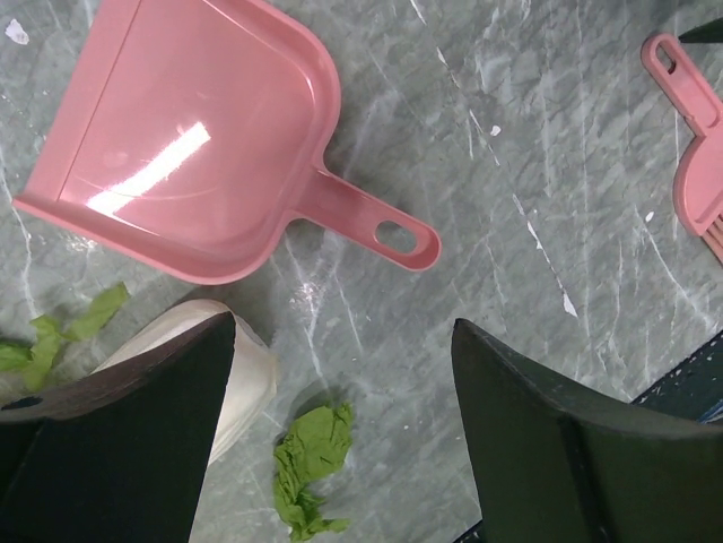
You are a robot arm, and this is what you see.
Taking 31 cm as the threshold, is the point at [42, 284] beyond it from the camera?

no

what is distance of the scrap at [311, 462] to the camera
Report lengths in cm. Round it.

approx. 29 cm

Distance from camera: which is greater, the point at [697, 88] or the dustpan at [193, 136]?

the point at [697, 88]

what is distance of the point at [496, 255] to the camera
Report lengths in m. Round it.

approx. 0.30 m

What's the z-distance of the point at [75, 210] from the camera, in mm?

approx. 229 mm

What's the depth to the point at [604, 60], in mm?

approx. 283 mm

